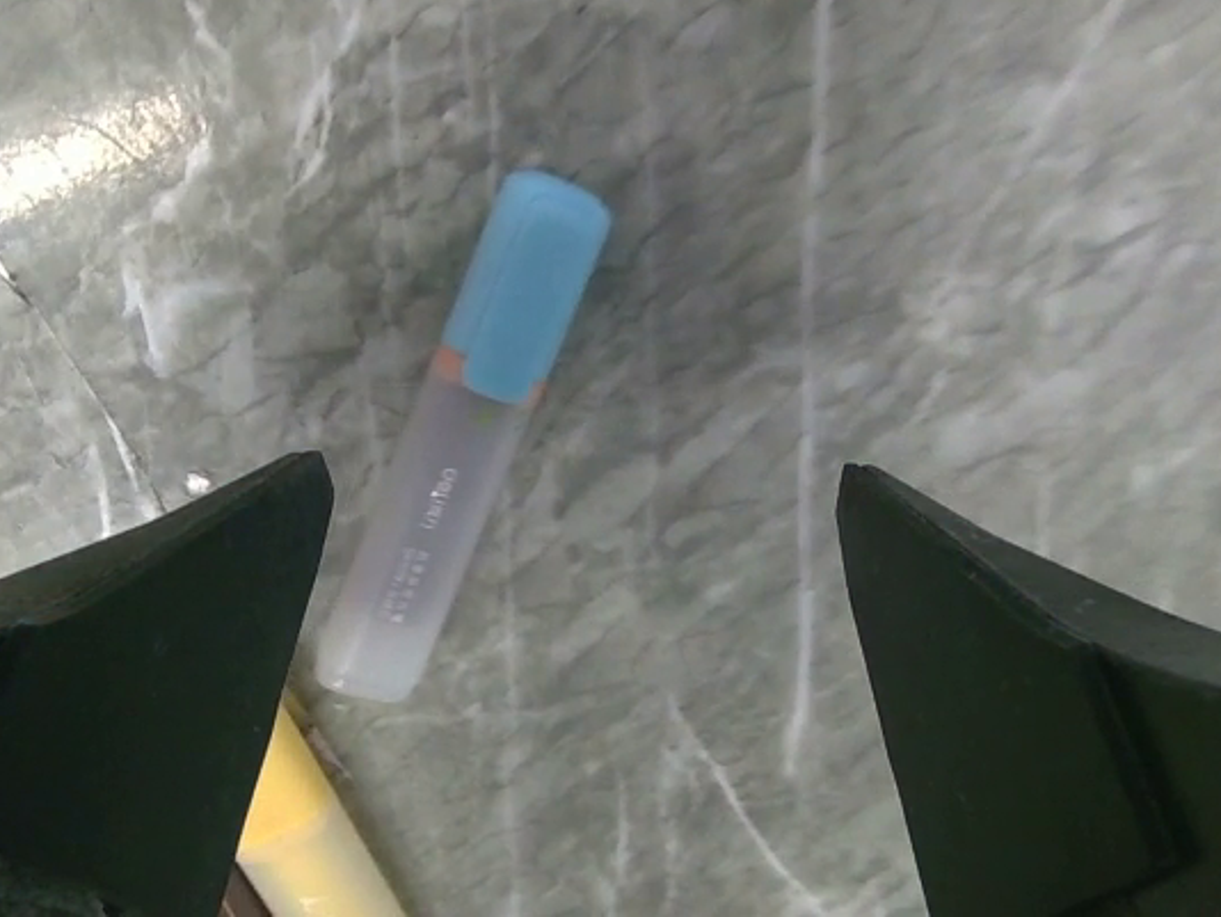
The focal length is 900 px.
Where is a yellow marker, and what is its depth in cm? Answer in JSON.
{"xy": [312, 835], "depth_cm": 19.5}
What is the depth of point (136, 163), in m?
0.17
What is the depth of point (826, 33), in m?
0.20
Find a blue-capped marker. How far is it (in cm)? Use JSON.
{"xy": [463, 483], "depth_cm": 18.6}
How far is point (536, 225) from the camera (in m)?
0.18
